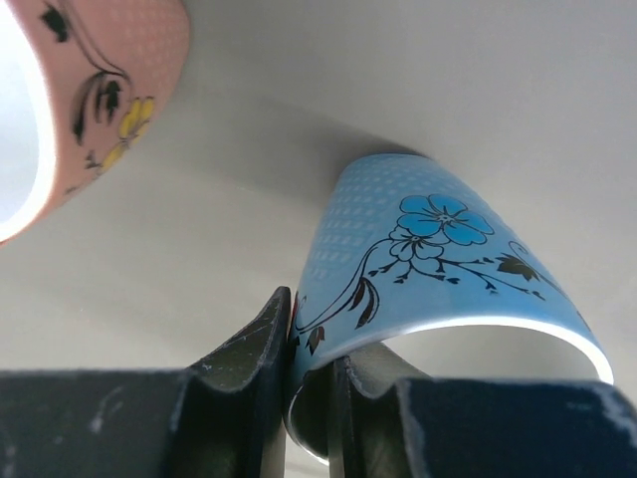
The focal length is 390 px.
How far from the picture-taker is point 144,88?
11.2cm

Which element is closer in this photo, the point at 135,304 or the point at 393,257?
the point at 393,257

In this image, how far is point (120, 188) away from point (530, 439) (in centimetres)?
21.2

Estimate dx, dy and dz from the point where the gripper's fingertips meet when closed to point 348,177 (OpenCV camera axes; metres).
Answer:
(0.015, -0.045, 0.002)

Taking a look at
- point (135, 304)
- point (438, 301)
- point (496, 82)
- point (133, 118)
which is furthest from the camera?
point (135, 304)

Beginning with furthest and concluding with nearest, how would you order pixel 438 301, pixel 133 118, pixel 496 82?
1. pixel 496 82
2. pixel 133 118
3. pixel 438 301

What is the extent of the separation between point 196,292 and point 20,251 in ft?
0.357

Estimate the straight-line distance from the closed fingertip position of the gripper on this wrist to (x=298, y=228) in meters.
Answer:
0.059

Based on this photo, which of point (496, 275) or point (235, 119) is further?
point (235, 119)

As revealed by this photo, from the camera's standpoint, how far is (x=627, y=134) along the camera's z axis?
0.160 metres

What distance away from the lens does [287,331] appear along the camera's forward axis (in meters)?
0.106

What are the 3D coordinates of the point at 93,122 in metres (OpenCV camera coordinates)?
(-0.053, -0.028, 0.090)

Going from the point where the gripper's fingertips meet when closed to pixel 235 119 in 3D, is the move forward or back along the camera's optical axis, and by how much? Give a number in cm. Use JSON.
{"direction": "forward", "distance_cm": 2.6}

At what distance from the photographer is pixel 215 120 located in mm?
177

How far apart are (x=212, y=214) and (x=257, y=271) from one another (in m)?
0.040

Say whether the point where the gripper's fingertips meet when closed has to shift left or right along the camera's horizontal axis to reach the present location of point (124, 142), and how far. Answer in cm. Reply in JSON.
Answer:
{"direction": "left", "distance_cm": 5.3}

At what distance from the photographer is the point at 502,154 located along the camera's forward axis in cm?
17.0

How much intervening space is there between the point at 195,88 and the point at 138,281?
0.400 feet

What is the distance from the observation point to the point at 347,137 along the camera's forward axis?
174 mm

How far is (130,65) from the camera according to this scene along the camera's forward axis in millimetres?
101

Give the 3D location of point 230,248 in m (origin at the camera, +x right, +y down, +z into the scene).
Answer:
(-0.048, 0.003, 0.212)

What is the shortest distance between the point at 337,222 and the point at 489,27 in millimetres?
99

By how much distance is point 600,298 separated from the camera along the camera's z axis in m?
0.201

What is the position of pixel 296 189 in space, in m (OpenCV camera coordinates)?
(-0.011, -0.025, 0.190)

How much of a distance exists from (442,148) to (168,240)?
0.149 metres

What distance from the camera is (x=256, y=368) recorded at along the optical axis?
0.074m

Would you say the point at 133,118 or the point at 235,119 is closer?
the point at 133,118
